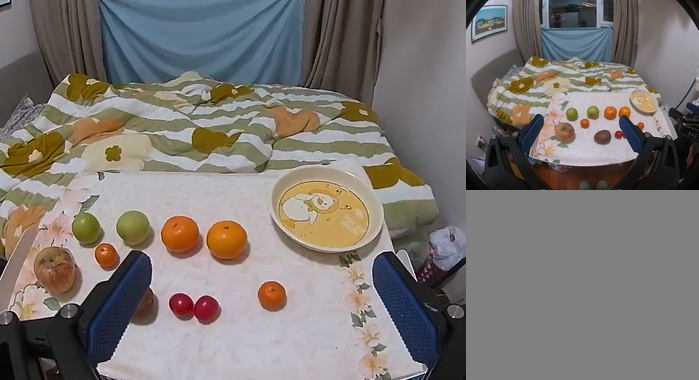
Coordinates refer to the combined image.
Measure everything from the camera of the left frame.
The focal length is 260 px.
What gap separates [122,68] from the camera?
154.3cm

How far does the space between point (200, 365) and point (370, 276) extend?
270 mm

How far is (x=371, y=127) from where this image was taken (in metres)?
0.975

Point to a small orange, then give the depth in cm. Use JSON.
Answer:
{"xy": [272, 295], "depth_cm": 31.2}

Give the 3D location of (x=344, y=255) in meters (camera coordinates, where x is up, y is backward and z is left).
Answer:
(-0.104, -0.376, -0.172)

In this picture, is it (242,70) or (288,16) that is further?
(242,70)

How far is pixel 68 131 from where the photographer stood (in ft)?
3.134

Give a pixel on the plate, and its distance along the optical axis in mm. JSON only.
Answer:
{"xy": [376, 213], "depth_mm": 401}

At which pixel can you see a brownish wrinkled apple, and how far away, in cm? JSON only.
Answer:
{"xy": [54, 268], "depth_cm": 30.5}

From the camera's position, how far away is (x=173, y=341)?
0.956 ft

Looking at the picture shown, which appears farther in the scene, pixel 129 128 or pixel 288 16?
pixel 288 16

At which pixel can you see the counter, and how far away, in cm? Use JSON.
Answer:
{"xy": [303, 350], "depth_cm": 27.4}

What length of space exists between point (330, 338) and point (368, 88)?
1.438 metres

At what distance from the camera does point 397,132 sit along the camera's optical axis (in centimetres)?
107.0

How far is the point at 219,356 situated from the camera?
276 mm

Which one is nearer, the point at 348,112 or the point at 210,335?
the point at 210,335

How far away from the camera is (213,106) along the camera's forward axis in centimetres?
120.9

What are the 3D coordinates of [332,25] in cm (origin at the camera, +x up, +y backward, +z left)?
(88.9, -115.0, -52.2)

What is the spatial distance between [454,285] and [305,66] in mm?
1374

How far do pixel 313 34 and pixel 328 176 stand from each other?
3.781 ft

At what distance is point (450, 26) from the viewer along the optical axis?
1.836 feet
